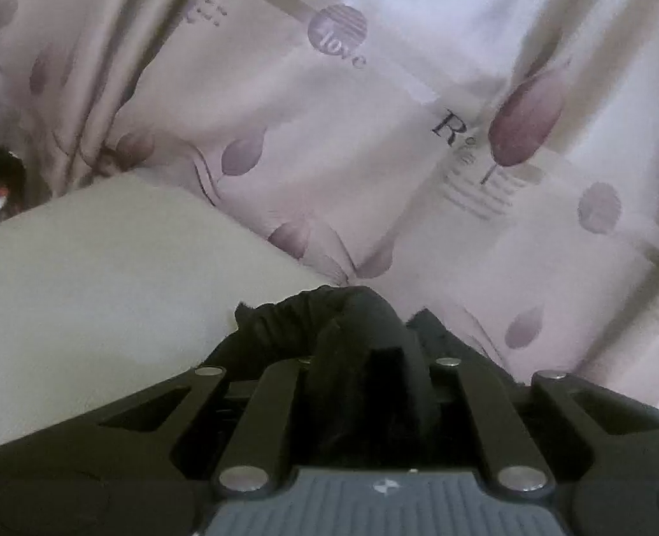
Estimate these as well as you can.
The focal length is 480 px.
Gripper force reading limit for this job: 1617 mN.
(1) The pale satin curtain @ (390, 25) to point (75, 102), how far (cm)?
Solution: Approximately 48.1 cm.
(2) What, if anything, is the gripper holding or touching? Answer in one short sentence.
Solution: It seems to be holding a bunched-up piece of black fabric.
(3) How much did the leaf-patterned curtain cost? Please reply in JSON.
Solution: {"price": null, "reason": "The photo can't show what the curtain cost."}
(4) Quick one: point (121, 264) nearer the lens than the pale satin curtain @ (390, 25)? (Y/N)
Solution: Y.
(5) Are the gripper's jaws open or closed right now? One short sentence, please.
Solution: The gripper's jaws look partly open, with dark fabric between them.
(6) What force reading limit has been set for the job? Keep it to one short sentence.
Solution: The force reading limit is 1617 mN.
